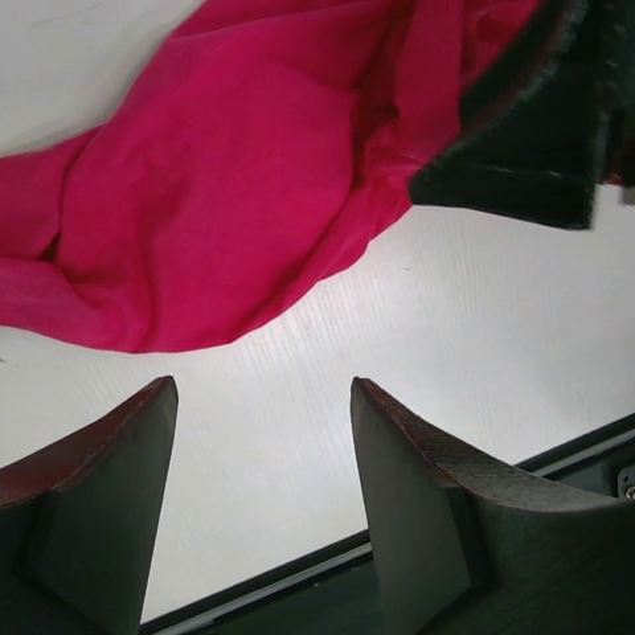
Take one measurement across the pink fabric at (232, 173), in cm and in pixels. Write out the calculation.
Physical size ~ 16.8 cm
Endpoints: (152, 61), (313, 285)
Size in the image = sqrt((313 - 152)**2 + (285 - 61)**2) = 276 px
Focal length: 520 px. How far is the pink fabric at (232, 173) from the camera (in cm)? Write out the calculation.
Distance from the camera = focal length * physical size / size in the image = 520 * 16.8 / 276 = 31.7 cm
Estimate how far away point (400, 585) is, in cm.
9.5
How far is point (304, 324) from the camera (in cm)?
38.2
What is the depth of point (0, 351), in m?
0.341
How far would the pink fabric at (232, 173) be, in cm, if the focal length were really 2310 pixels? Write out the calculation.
Distance from the camera = focal length * physical size / size in the image = 2310 * 16.8 / 276 = 140.6 cm
